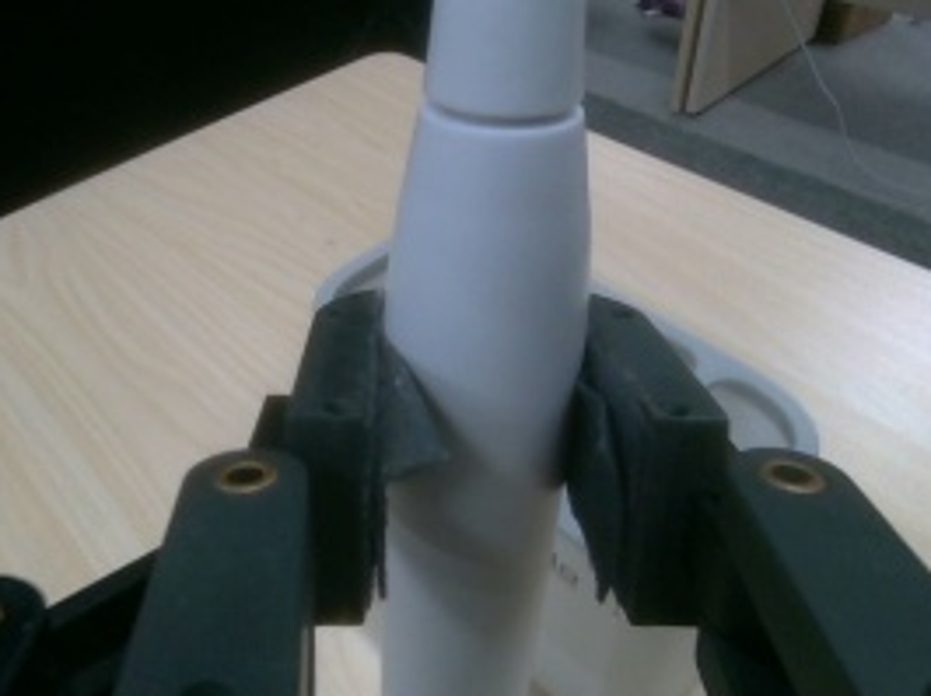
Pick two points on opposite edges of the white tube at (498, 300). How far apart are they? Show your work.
True size ≈ 2.3 cm
Endpoints: (386, 299), (586, 301)
Apparent size = √((586 - 386)² + (301 - 299)²) = 200 px
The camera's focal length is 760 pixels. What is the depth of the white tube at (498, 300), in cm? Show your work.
Depth = focal length × true size / apparent size = 760 × 2.3 / 200 = 8.7 cm
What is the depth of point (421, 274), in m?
0.083
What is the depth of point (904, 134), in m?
1.639
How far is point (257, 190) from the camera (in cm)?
50.7
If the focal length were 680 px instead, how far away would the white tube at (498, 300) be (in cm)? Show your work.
Depth = focal length × true size / apparent size = 680 × 2.3 / 200 = 7.8 cm
